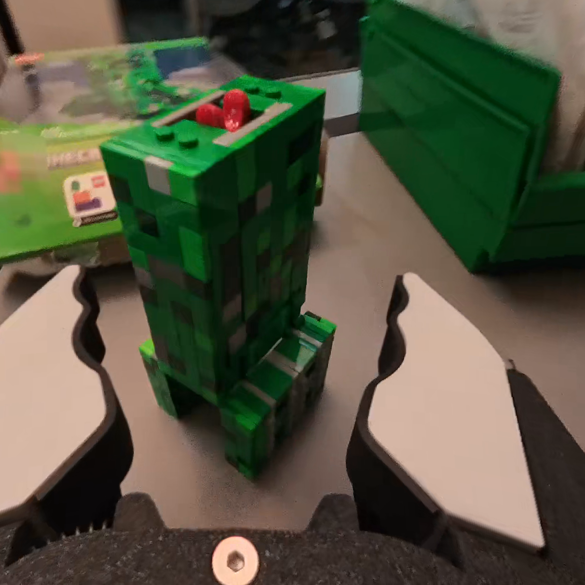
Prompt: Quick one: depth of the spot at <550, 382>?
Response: Roughly 23.2 centimetres.

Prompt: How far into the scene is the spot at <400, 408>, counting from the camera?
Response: Maybe 7.9 centimetres.

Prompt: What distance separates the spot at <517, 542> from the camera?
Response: Maybe 6.1 centimetres.

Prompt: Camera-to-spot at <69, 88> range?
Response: The spot at <69, 88> sits about 31.3 centimetres away.

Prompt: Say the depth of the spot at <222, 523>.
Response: Its depth is about 16.4 centimetres.

